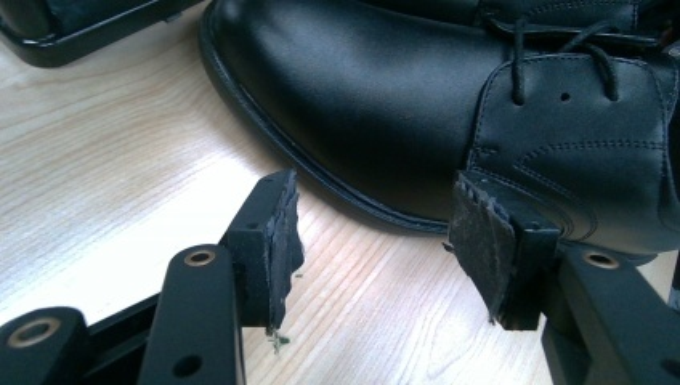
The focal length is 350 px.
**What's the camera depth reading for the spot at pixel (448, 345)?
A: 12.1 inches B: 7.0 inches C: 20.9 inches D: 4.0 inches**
B

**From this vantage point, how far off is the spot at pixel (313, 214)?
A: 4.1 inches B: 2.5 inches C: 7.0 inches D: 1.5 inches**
C

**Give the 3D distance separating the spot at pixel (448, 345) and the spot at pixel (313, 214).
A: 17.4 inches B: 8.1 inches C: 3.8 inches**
C

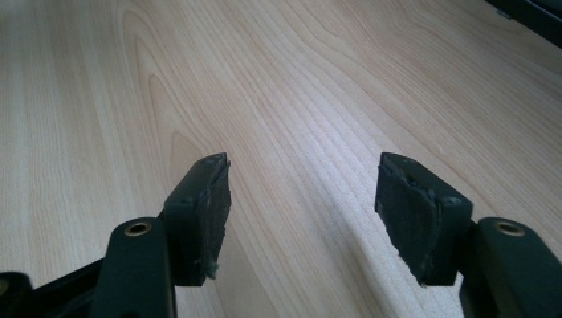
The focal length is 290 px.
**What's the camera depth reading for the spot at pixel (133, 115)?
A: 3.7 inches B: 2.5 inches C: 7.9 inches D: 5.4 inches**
C

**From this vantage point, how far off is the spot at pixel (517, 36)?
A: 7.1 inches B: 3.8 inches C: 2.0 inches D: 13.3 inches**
A

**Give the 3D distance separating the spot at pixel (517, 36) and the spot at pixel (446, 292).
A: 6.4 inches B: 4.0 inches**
A

